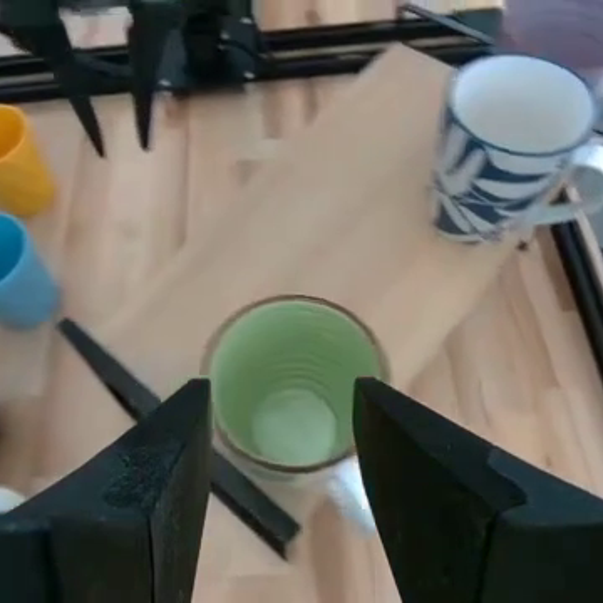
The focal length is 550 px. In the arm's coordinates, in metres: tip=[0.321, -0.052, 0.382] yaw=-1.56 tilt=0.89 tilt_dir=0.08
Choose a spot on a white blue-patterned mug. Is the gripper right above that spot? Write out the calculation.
White blue-patterned mug: at (521, 148)
Going straight down, the gripper lands at: (289, 539)
Error right in the image ~ 0.142 m
Error up in the image ~ 0.194 m
Image right, in the arm's axes = (cos(yaw), sin(yaw)) = (cos(-1.56), sin(-1.56)) = (0.011, -1.000)
Image up, in the arm's axes = (-sin(yaw), cos(yaw)) = (1.000, 0.011)
Move = error right * image right + error up * image up = 0.142 * (0.011, -1.000) + 0.194 * (1.000, 0.011) = (0.196, -0.140) m
New position = tip + move = (0.321, -0.052) + (0.196, -0.140) = (0.517, -0.192) m
Length of the move = sqrt(0.196**2 + (-0.140)**2) = 0.241 m
Lined up (within 0.02 m)? 0.241 >= 0.02, so no
